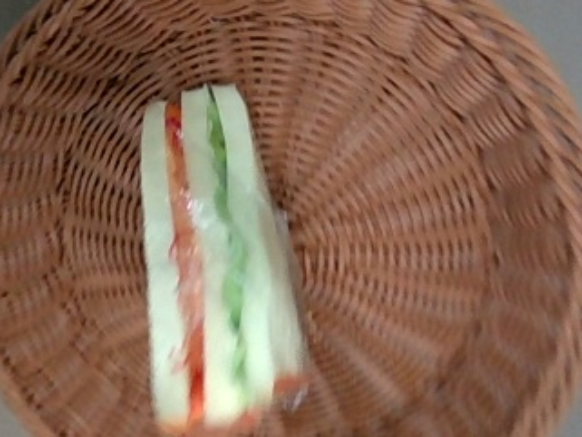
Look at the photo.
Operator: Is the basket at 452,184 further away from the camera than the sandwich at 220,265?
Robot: Yes.
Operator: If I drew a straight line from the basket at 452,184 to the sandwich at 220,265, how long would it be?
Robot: Around 124 millimeters, point to point.
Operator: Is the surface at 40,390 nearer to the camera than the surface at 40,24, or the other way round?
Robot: It looks like the surface at 40,24 is nearer.
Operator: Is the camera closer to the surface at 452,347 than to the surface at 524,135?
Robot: No.
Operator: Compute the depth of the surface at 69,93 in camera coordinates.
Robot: Looks like 329 millimeters.
